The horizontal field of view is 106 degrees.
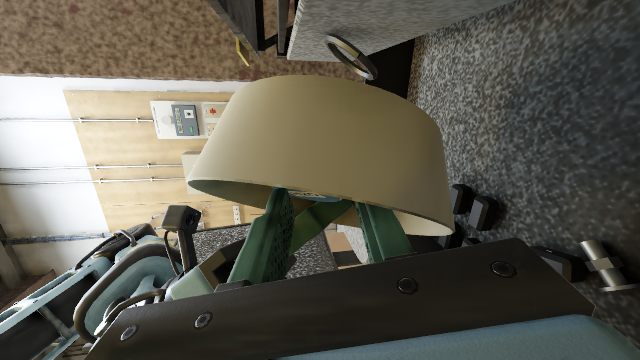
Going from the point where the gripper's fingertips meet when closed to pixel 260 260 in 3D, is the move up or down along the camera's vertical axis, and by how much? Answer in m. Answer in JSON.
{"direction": "down", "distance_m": 0.023}

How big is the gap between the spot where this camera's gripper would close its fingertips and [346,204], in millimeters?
43

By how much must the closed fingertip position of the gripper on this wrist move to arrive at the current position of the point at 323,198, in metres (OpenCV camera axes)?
(0.002, 0.005, 0.017)

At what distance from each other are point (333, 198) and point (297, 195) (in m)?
0.029

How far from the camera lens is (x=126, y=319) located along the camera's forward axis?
0.220ft

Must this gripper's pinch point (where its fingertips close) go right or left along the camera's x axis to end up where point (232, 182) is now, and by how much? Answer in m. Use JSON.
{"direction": "left", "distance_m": 0.061}

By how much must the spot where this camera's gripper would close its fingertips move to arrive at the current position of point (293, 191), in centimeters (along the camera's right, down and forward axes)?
(-1.9, -0.1, 1.0)

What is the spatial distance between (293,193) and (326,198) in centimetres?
2.4

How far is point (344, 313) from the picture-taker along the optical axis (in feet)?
0.173

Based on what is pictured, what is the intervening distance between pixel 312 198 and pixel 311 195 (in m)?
0.014

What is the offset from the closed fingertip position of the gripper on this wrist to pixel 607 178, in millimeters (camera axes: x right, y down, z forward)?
(188, -9, 6)

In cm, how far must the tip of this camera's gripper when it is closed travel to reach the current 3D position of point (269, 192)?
5.9

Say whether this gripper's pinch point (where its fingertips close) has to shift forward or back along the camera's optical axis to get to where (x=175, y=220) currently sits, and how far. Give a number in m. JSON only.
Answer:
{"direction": "forward", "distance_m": 0.075}

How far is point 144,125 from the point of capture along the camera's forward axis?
7.325 feet

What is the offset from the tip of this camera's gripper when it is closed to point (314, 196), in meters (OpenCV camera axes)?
(-0.005, 0.003, 0.013)

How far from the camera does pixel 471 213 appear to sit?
0.825 ft

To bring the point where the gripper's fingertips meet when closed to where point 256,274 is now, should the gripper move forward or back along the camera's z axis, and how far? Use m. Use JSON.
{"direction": "back", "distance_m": 0.064}

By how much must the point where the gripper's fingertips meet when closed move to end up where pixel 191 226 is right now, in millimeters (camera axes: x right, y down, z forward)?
(-128, 38, 87)

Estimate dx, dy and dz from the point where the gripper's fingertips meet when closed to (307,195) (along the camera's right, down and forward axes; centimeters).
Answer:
(-1.0, 0.2, 1.5)

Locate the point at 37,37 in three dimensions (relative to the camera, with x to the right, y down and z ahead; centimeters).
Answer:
(-155.3, -78.3, 133.0)
